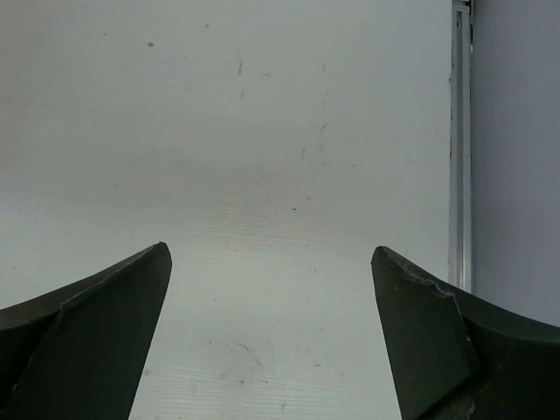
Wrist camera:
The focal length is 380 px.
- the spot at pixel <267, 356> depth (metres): 0.408
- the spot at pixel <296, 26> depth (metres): 0.491
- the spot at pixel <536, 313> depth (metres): 0.375
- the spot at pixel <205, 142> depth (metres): 0.448
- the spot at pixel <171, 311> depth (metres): 0.408
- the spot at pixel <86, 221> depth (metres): 0.418
